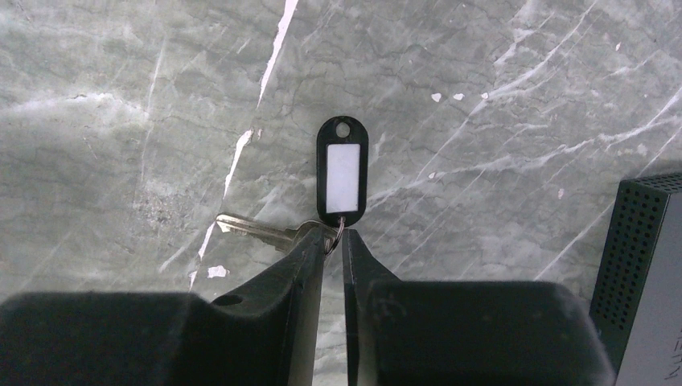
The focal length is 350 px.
(1) Does a band rising from the image's bottom edge touch the key at (277, 237) before it touches the black-framed white-label tag at (342, 136)?
Solution: yes
(2) If this photo were flipped upside down, would the black-framed white-label tag at (342, 136) appear above the key at (277, 237)?
Solution: no
